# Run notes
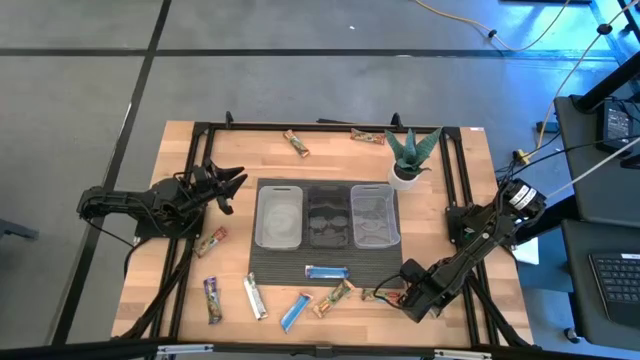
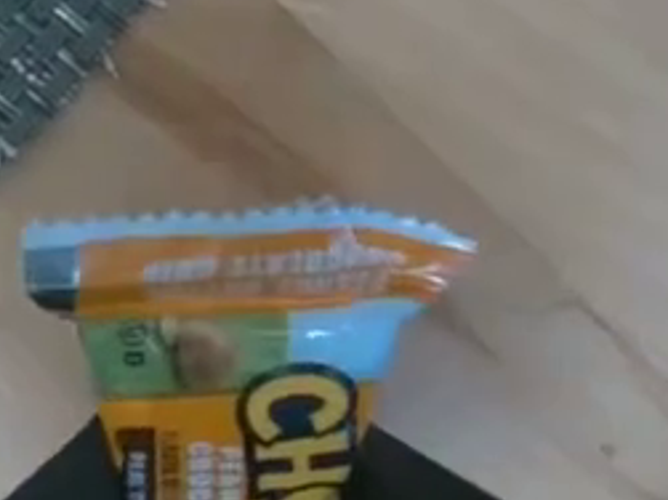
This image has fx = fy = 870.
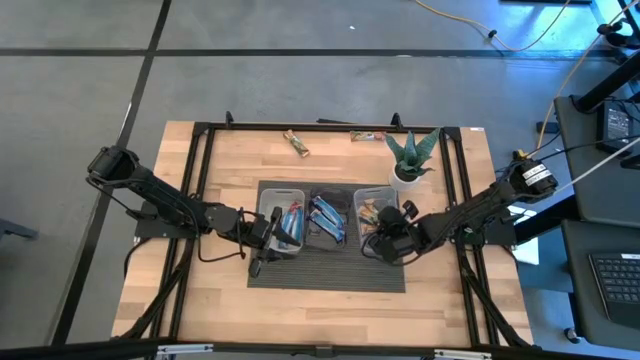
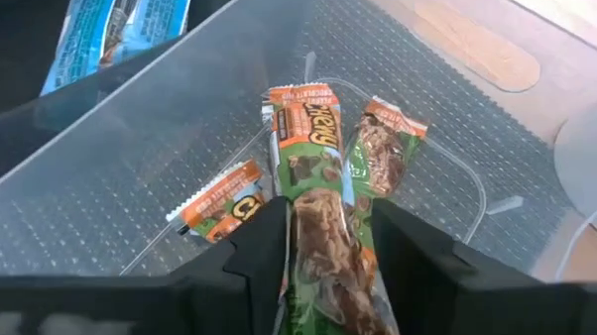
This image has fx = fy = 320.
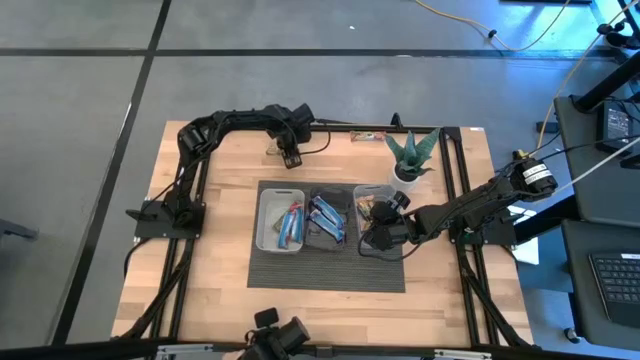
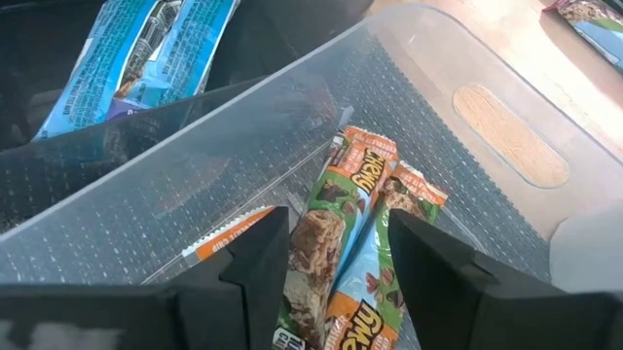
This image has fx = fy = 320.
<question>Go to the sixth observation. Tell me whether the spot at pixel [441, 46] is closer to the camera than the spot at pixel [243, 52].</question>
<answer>No</answer>
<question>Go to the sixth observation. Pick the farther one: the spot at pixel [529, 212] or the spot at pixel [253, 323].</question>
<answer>The spot at pixel [529, 212]</answer>
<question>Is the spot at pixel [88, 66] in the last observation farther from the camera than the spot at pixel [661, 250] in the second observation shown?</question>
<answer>Yes</answer>
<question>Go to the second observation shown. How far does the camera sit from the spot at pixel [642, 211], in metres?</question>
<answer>0.101 m</answer>
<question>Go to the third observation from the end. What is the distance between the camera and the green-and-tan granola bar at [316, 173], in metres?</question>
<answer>0.111 m</answer>
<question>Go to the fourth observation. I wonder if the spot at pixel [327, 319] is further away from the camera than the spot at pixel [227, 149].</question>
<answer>No</answer>
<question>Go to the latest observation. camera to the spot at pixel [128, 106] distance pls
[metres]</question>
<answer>0.146 m</answer>
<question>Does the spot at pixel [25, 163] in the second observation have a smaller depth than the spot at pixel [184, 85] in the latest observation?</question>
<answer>Yes</answer>
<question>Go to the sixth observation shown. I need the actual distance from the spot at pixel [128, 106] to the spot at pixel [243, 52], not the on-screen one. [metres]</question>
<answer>0.082 m</answer>
